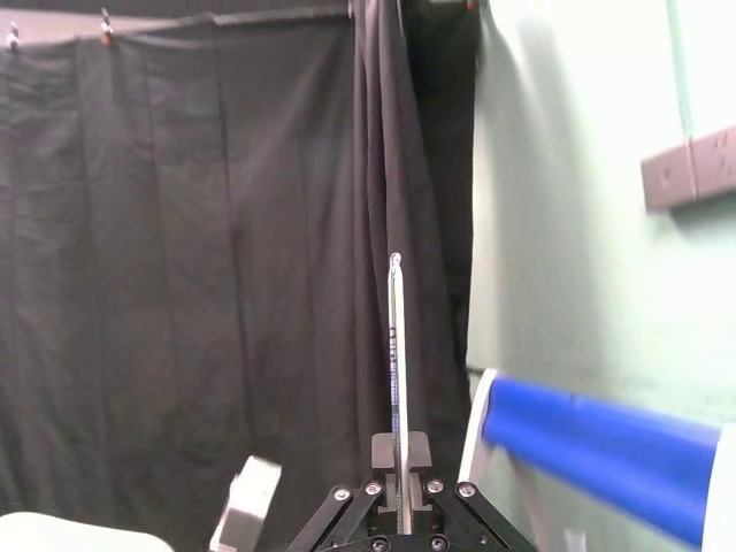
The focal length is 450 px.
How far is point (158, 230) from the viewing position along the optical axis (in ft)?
3.86

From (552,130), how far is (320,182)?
581 millimetres

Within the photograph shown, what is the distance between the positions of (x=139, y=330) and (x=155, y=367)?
0.342 feet

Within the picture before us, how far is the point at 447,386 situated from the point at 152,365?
2.486ft

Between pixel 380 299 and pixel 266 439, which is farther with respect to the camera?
pixel 266 439

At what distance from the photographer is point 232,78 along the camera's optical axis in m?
1.21

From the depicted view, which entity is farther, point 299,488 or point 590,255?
point 299,488

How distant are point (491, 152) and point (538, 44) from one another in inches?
11.44

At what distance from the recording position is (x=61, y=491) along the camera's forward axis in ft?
3.72

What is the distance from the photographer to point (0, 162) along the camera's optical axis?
1.20 meters

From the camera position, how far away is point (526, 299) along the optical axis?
111.1cm

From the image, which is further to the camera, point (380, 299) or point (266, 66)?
point (266, 66)

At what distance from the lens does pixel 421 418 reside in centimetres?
87.4

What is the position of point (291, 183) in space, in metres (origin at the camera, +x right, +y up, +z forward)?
(-0.213, 0.263, 1.193)

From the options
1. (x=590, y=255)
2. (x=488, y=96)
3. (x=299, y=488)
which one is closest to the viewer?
(x=590, y=255)

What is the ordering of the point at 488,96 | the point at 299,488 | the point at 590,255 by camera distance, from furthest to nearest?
the point at 488,96 > the point at 299,488 > the point at 590,255

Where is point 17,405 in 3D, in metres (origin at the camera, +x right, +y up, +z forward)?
(-0.906, -0.312, 1.146)

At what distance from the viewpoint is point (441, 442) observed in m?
0.90

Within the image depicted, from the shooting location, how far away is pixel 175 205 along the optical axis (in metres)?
1.18

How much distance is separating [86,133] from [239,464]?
96.2 cm

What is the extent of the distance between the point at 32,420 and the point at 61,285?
34.9 centimetres

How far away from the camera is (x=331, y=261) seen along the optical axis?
1176 millimetres

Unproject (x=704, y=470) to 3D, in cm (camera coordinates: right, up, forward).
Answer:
(19.5, -11.0, 26.4)
